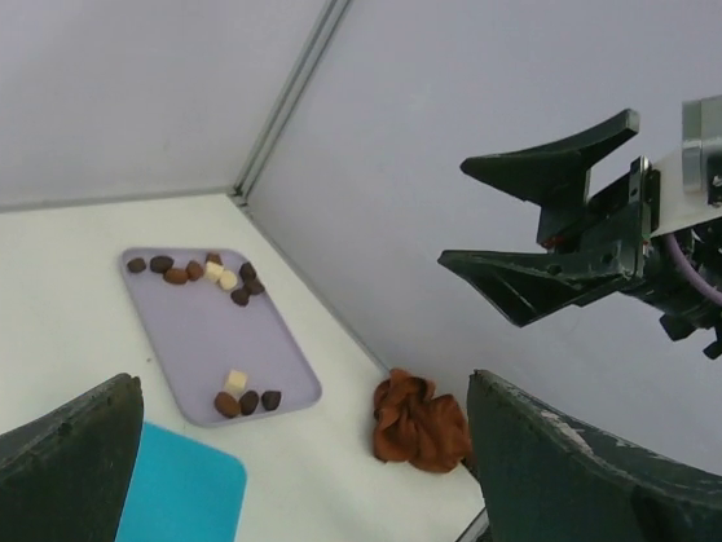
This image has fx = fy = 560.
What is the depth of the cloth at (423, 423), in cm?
84.3
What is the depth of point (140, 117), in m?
0.83
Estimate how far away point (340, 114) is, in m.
0.96
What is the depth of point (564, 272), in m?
0.35
